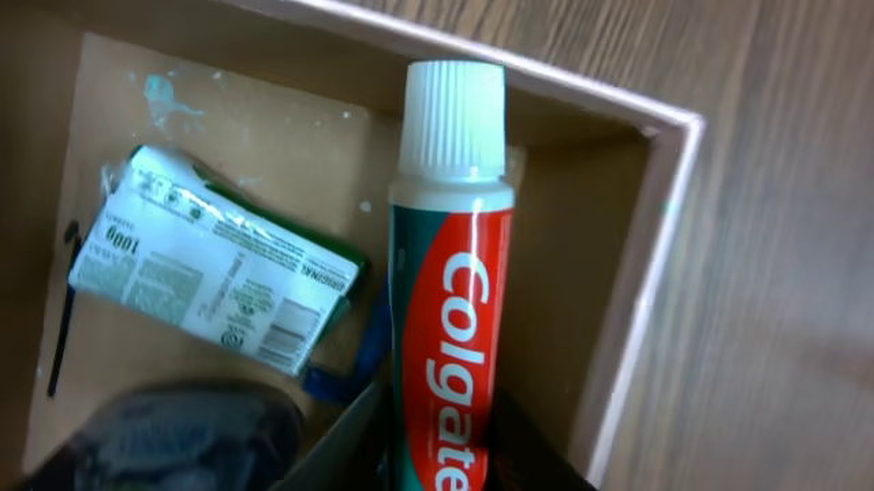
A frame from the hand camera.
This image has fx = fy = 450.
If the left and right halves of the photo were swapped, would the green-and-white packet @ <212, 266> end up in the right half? Yes
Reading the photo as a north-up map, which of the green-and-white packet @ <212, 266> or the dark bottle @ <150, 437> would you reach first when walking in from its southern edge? The dark bottle
